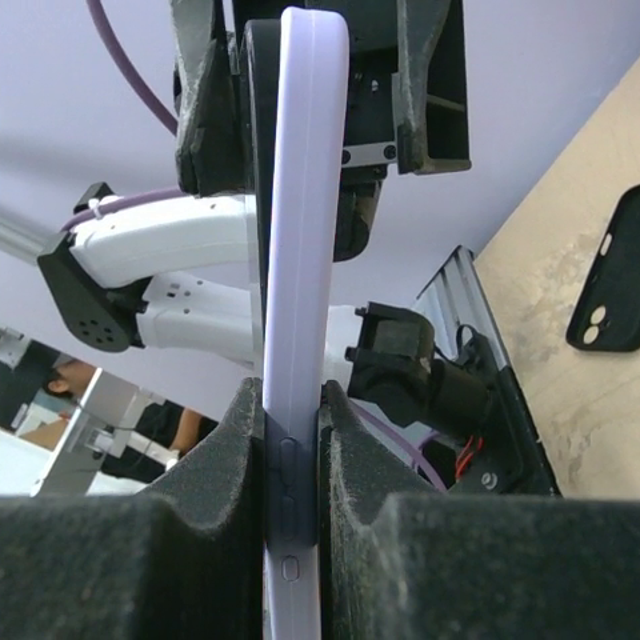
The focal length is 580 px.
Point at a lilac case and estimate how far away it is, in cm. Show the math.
Position in the image: (300, 267)
Opposite edges: (264, 323), (326, 325)
Size in the image = √((326 - 264)² + (325 - 323)²) = 62 px
Actual size ≈ 1.2 cm
Distance from the camera = focal length × actual size / size in the image = 580 × 1.2 / 62 = 11.2 cm
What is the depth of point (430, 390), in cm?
50.8
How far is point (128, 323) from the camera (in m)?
0.51
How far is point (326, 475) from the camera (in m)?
0.09
